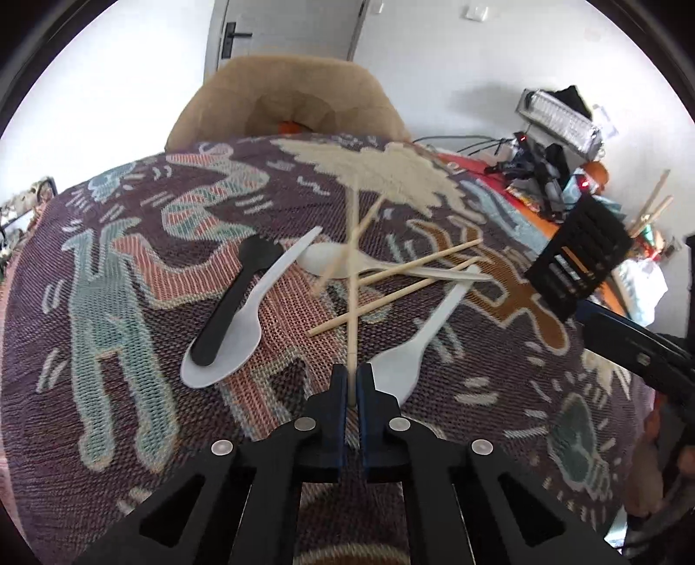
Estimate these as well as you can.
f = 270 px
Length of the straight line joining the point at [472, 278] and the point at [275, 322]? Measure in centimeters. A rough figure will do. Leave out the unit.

17

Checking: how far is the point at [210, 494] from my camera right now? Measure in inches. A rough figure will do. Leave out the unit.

2

